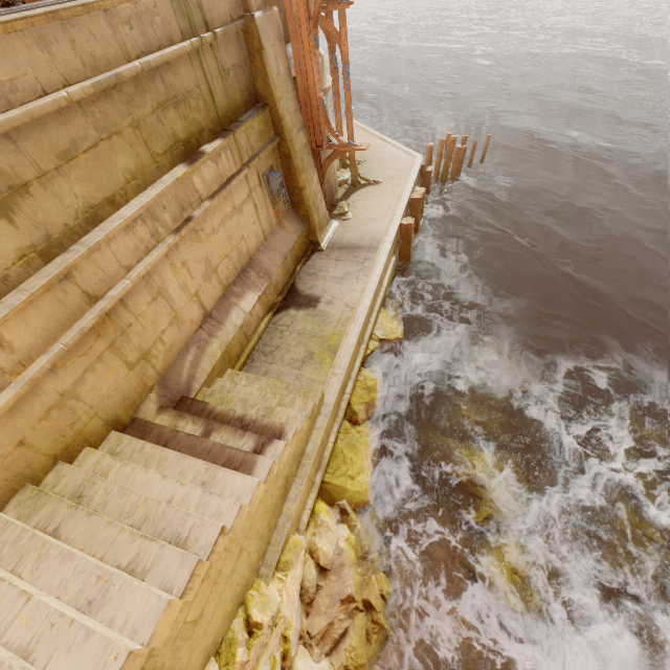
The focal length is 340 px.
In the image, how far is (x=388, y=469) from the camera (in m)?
7.97

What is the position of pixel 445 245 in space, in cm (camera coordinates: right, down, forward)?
(449, -364, 1363)

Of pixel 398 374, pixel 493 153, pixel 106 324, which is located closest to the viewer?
pixel 106 324

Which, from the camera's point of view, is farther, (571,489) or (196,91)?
(571,489)

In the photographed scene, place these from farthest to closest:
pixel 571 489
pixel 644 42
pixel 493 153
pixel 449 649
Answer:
pixel 644 42 → pixel 493 153 → pixel 571 489 → pixel 449 649

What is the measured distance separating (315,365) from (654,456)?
7592mm

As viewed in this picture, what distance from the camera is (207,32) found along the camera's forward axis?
588 centimetres

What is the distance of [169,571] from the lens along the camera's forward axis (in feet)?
11.3

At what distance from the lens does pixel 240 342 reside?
25.0 ft

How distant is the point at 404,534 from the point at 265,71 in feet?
33.4

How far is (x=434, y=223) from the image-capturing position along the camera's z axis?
14719mm

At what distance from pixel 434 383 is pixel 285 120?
7817 millimetres

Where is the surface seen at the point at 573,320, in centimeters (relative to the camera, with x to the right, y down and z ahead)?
(745, -44, 1048)

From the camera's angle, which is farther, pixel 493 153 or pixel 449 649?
pixel 493 153

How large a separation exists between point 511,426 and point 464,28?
51.5 m

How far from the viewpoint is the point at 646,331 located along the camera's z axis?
391 inches

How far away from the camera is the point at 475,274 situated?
1232 cm

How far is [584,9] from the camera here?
129 ft

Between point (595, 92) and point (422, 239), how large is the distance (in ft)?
66.3

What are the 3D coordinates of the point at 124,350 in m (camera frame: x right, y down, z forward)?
(-3.31, 0.24, 5.26)

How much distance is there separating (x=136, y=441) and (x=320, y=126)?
28.0ft

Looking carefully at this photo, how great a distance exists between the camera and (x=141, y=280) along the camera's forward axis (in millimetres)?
5348
